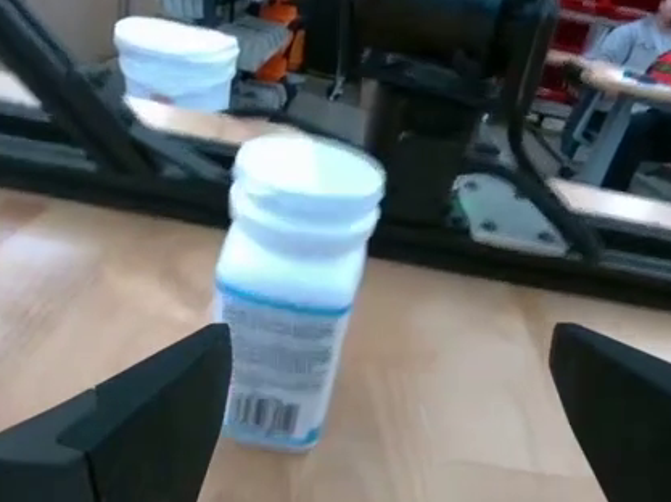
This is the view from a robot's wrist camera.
Query: Estimate the actual length of the white medicine bottle at (292, 290). Use inches.
Result: ~3 inches
